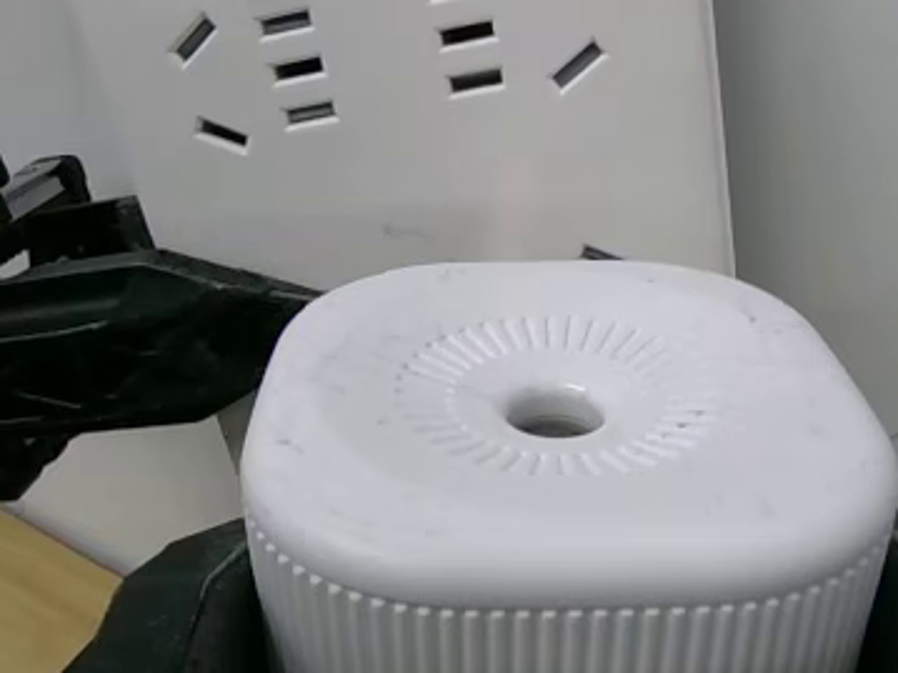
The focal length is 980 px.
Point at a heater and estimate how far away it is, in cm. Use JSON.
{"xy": [571, 509], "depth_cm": 7.4}
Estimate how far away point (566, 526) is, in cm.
7.2
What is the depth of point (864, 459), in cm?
7.9
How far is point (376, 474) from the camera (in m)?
0.08
